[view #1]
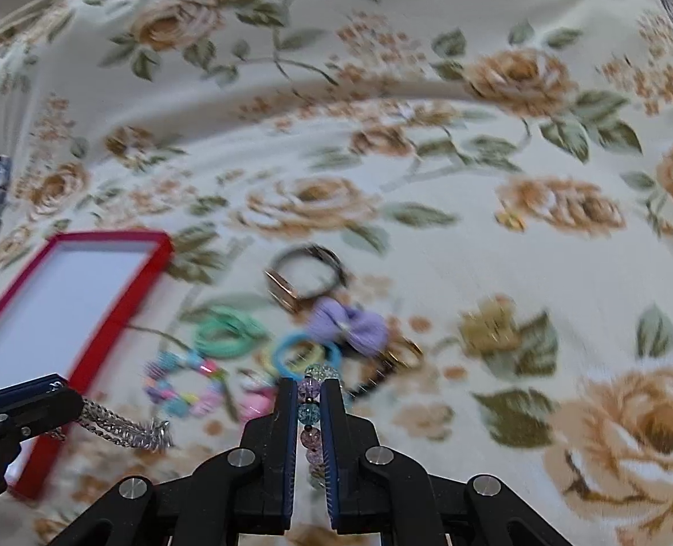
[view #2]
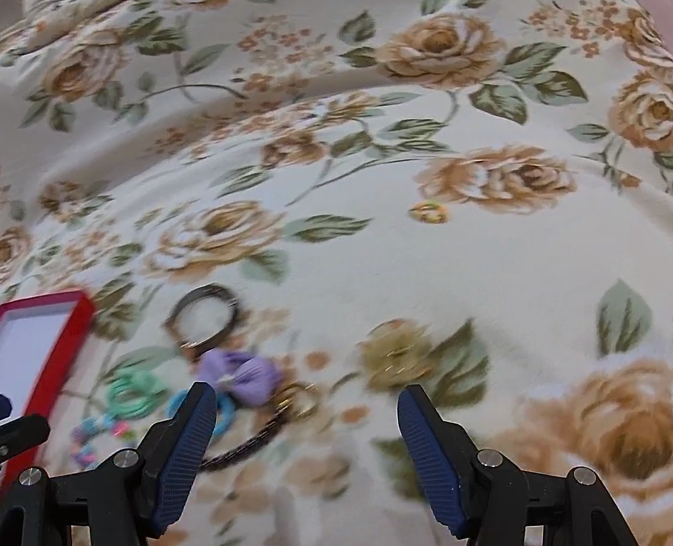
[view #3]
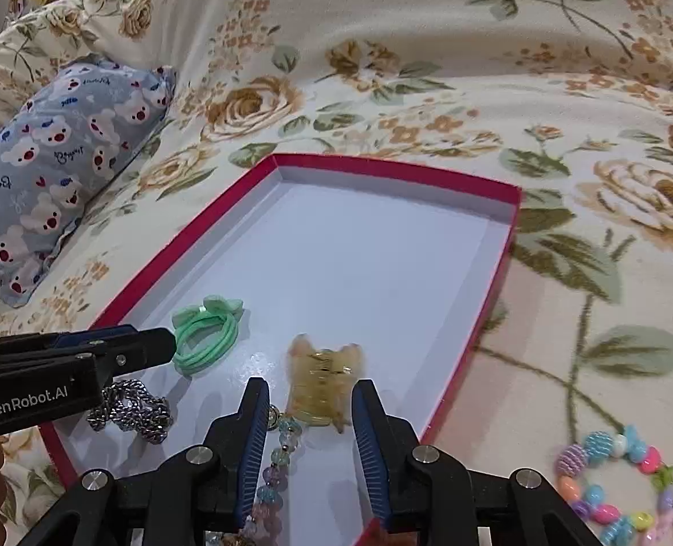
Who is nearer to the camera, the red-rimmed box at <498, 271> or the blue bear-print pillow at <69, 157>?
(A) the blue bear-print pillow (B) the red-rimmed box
(B) the red-rimmed box
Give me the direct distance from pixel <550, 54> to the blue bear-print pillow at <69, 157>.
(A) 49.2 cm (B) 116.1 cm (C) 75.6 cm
(C) 75.6 cm
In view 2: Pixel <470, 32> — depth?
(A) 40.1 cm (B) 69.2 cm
(A) 40.1 cm
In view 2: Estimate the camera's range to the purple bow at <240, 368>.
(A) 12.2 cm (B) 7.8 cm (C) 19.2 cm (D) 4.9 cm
(C) 19.2 cm
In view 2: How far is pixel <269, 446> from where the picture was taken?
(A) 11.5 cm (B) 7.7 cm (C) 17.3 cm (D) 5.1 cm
(C) 17.3 cm
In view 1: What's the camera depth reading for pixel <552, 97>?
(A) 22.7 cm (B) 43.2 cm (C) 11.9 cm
(B) 43.2 cm
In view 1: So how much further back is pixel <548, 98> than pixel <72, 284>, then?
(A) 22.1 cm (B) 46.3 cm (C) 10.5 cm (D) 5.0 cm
(C) 10.5 cm
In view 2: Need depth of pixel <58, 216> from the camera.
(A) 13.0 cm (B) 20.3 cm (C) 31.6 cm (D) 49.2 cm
(D) 49.2 cm
